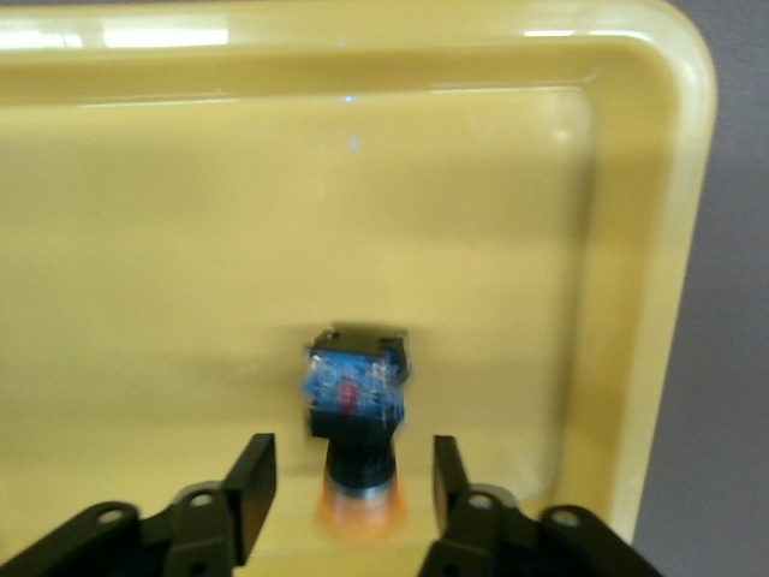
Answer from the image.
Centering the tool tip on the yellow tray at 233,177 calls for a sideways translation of 5 cm to the left.
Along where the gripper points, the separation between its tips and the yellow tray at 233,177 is 2 cm.
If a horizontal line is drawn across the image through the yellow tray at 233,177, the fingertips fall below it.
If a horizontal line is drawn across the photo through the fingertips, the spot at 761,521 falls below it.
